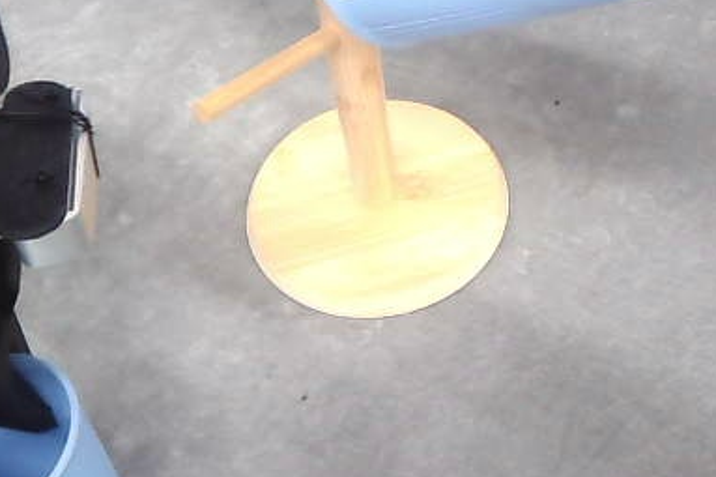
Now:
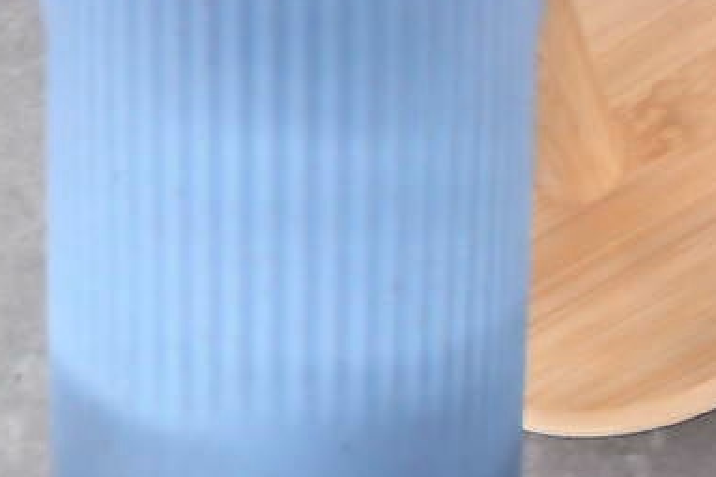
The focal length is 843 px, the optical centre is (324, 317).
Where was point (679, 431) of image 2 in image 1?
[389, 320]
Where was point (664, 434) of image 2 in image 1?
[382, 320]
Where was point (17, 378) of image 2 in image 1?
hidden
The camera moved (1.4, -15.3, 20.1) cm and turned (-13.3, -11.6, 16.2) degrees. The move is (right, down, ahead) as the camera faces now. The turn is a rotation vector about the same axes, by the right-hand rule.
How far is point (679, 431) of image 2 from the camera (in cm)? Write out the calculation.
Match in image 1: (389, 320)
Lens distortion: small
Corrected for the turn = (389, 320) rotated by (13.3, 11.6, -16.2) degrees = (538, 74)
Disparity in y = 74 - 431 = -357 px
Pixels from centre = 74 - 317 = -243 px
Depth = (focal length · move down - pixels from centre · move ahead) / disparity = (843 · (-15.3) - (-243) · 20.1) / (-357) = (-12897.9 - (-4884.3)) / (-357) = -8013.6 / (-357) = 22.4 cm
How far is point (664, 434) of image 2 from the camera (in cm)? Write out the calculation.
Match in image 1: (382, 320)
Lens distortion: small
Corrected for the turn = (382, 320) rotated by (13.3, 11.6, -16.2) degrees = (531, 77)
Disparity in y = 77 - 434 = -357 px
Pixels from centre = 77 - 317 = -240 px
Depth = (focal length · move down - pixels from centre · move ahead) / disparity = (843 · (-15.3) - (-240) · 20.1) / (-357) = (-12897.9 - (-4824)) / (-357) = -8073.9 / (-357) = 22.6 cm
